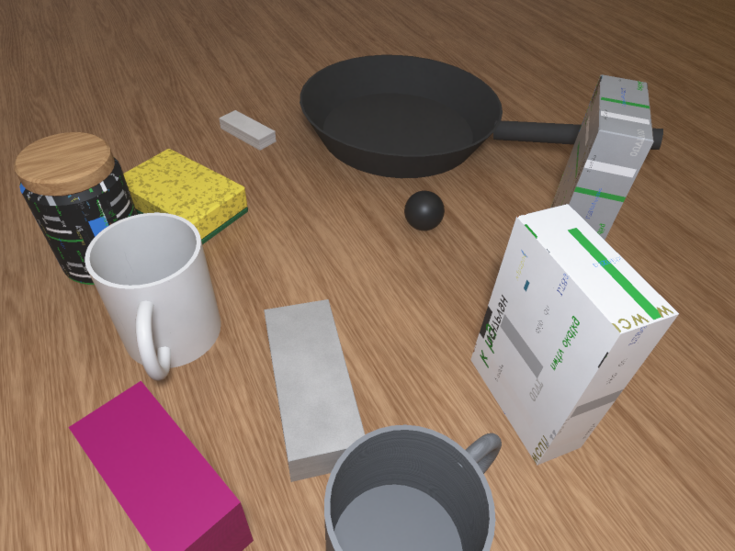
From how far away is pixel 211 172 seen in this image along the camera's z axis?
53.8 centimetres

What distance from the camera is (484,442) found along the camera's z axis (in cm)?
30.7

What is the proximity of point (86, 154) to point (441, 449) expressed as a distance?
1.116ft

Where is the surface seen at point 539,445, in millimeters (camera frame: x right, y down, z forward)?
(117, 116, 362)

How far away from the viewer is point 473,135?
657 millimetres

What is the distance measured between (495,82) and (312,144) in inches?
12.19

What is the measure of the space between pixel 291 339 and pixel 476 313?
0.167 meters

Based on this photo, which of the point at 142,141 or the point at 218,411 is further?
the point at 142,141

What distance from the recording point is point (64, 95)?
2.264 ft

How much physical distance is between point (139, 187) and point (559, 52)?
681 millimetres

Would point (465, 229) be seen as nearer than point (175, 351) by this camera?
No

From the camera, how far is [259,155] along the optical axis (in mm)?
617

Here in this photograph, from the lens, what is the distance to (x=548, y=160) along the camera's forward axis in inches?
25.07

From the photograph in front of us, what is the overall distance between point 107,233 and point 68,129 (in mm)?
338

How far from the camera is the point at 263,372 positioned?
0.415 metres

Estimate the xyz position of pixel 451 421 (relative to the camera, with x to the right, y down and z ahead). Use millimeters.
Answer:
(62, 108, 393)

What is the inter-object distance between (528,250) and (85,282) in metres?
0.369

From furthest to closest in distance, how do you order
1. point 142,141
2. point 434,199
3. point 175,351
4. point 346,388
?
point 142,141, point 434,199, point 175,351, point 346,388

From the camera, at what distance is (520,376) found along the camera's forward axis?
36.3 centimetres

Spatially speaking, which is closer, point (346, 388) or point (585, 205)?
point (346, 388)

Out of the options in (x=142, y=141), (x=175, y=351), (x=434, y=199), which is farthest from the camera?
(x=142, y=141)

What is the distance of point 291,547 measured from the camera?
1.079 ft

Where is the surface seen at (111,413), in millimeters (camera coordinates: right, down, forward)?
(-153, 82, 317)
